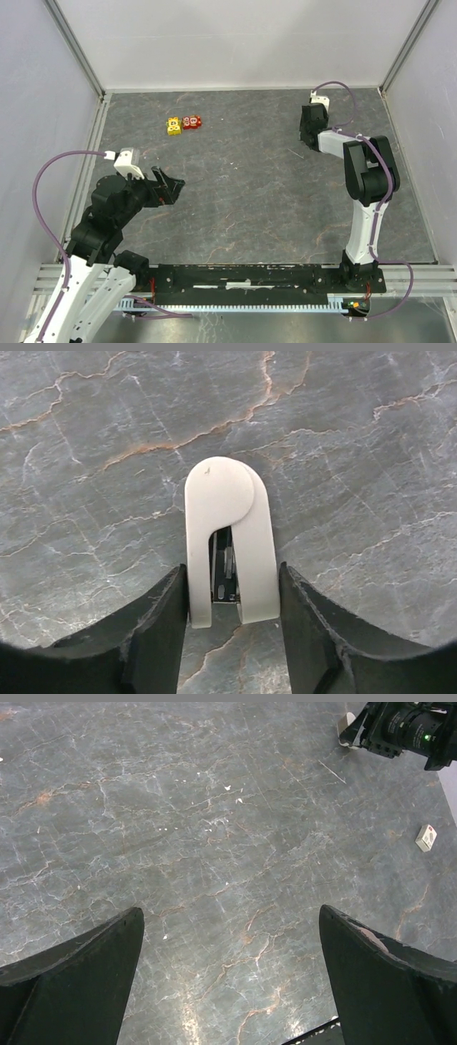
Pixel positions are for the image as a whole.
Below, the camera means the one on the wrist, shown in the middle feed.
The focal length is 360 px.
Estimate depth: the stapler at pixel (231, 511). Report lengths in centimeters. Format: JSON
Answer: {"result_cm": 13.4}
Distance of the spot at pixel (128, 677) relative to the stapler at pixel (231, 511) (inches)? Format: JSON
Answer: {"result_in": 3.0}
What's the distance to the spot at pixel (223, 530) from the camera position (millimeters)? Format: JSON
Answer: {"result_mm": 139}
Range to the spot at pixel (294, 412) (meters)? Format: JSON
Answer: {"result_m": 0.162}
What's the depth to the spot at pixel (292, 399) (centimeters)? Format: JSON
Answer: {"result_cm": 16.2}
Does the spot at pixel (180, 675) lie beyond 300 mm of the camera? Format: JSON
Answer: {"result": false}
